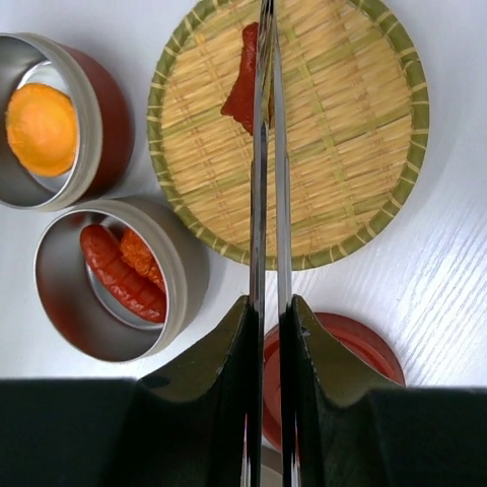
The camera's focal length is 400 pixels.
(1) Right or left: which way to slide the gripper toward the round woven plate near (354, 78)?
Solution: Easy: right.
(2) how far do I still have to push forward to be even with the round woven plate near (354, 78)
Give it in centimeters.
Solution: About 14.4cm, forward only.
